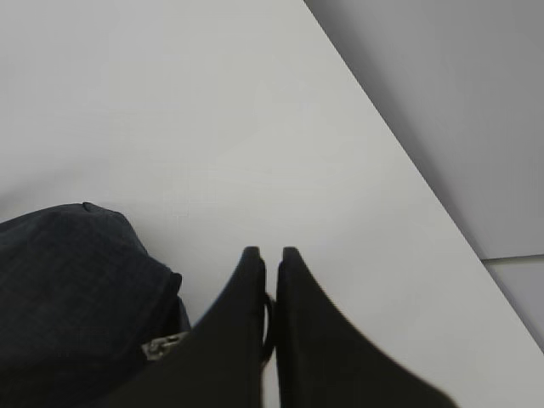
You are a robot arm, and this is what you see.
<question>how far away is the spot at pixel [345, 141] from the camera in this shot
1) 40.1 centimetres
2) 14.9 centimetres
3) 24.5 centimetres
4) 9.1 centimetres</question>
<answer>1</answer>
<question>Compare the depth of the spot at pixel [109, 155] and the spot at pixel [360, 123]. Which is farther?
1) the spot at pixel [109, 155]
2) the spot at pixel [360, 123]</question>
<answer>2</answer>
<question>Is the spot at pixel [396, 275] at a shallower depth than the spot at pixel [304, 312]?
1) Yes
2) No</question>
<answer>2</answer>
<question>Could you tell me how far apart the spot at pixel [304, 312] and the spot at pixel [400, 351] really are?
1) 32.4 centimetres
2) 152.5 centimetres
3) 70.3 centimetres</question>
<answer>1</answer>
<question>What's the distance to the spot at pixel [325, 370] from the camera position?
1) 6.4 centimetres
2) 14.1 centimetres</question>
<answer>1</answer>
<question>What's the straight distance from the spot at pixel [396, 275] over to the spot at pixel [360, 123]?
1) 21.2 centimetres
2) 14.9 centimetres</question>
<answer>2</answer>
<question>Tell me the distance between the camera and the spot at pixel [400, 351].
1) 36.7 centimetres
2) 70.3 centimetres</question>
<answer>1</answer>
